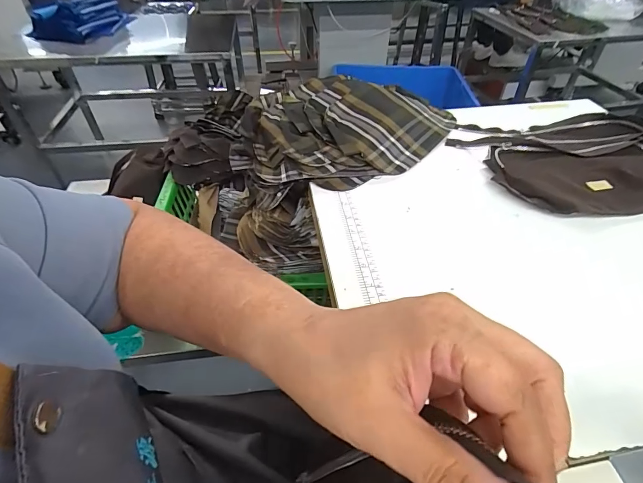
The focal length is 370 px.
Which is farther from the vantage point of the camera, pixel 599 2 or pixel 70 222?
pixel 599 2

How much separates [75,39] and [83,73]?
574 mm

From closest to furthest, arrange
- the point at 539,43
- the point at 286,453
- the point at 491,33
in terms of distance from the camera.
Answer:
the point at 286,453, the point at 539,43, the point at 491,33

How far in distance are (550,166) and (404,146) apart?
19.5 cm

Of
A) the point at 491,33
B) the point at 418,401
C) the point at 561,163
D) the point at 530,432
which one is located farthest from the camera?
the point at 491,33

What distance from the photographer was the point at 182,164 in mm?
645

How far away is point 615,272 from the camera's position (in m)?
0.389

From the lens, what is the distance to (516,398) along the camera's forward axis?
135mm

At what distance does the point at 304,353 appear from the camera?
6.61 inches

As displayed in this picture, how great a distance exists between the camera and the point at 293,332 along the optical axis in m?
0.177

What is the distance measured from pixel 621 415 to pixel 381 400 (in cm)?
24.6

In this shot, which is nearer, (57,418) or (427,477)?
(427,477)

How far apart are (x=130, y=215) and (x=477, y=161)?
0.433 metres

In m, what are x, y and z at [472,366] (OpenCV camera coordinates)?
(0.058, 0.047, 0.140)

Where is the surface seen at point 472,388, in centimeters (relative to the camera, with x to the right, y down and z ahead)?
(5.8, 5.6, 14.1)

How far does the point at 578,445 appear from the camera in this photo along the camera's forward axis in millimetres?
259

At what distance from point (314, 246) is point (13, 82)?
2.551 m

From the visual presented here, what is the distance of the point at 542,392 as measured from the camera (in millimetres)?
149

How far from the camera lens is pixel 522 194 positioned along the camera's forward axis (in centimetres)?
44.6

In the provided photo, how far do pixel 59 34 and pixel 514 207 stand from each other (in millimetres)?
1634

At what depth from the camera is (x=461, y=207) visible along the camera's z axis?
0.463 m

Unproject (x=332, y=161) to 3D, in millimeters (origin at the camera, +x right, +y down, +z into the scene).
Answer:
(15, -106, 481)

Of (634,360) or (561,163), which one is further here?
(561,163)
